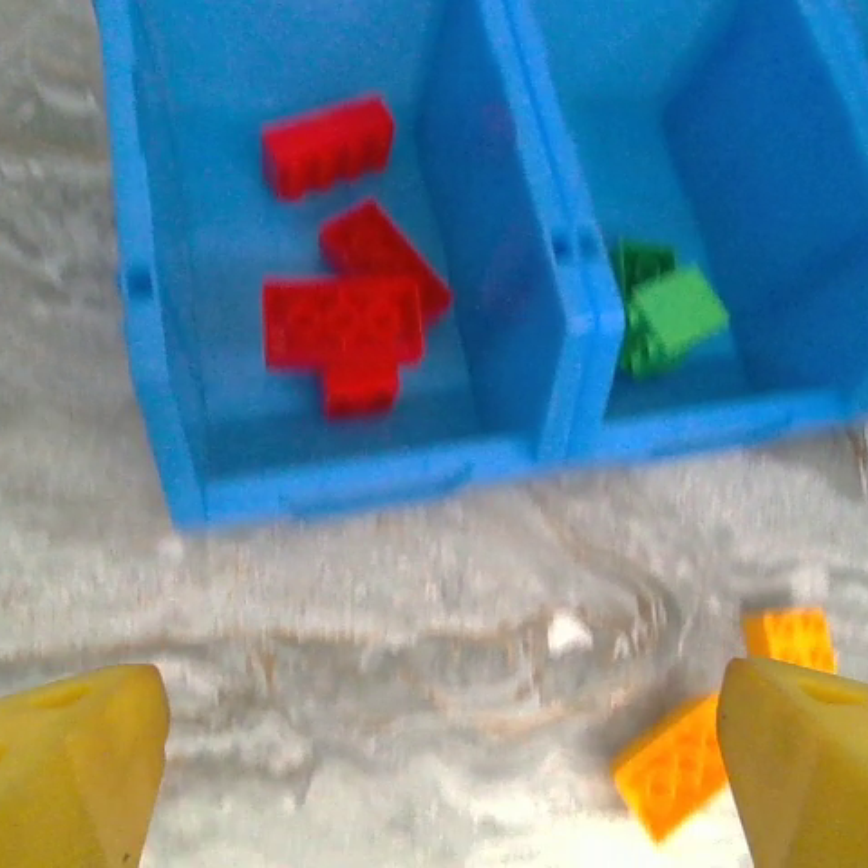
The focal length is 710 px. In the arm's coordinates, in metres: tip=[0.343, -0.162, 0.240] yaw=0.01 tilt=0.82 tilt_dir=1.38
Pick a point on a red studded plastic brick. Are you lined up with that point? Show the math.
Red studded plastic brick: pixel (339, 143)
Going straight down, the gripper lands at: (333, 695)
Offset right in the picture ~ -0.012 m
Offset up in the picture ~ 0.248 m
Picture right, in the arm's axes = (cos(yaw), sin(yaw)) = (cos(0.01), sin(0.01)) = (1.000, 0.010)
Picture up, in the arm's axes = (-sin(yaw), cos(yaw)) = (-0.010, 1.000)
Move = offset right * picture right + offset up * picture up = -0.012 * (1.000, 0.010) + 0.248 * (-0.010, 1.000) = (-0.014, 0.248) m
New position = tip + move = (0.343, -0.162) + (-0.014, 0.248) = (0.329, 0.086) m
Distance to move = sqrt((-0.014)**2 + 0.248**2) = 0.248 m
Lined up (within 0.02 m)? 0.248 >= 0.02, so no
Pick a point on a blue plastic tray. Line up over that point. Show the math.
Blue plastic tray: pixel (724, 131)
Going straight down, the gripper lands at: (333, 695)
Offset right in the picture ~ 0.186 m
Offset up in the picture ~ 0.275 m
Picture right, in the arm's axes = (cos(yaw), sin(yaw)) = (cos(0.01), sin(0.01)) = (1.000, 0.010)
Picture up, in the arm's axes = (-sin(yaw), cos(yaw)) = (-0.010, 1.000)
Move = offset right * picture right + offset up * picture up = 0.186 * (1.000, 0.010) + 0.275 * (-0.010, 1.000) = (0.183, 0.277) m
New position = tip + move = (0.343, -0.162) + (0.183, 0.277) = (0.526, 0.115) m
Distance to move = sqrt(0.183**2 + 0.277**2) = 0.332 m
Lined up to begin with (within 0.02 m)? 0.332 >= 0.02, so no
